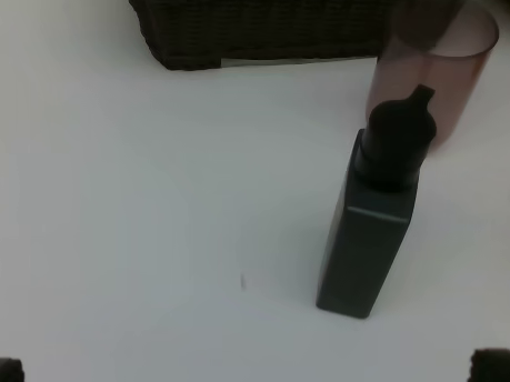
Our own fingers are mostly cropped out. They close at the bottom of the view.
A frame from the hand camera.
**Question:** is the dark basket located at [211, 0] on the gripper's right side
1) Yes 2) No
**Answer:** 2)

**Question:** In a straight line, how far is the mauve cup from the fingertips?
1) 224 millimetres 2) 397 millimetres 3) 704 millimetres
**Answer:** 2)

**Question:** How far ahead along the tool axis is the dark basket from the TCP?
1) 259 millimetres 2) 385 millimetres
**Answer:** 2)

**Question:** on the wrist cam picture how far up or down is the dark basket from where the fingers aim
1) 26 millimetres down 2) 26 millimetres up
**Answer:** 2)

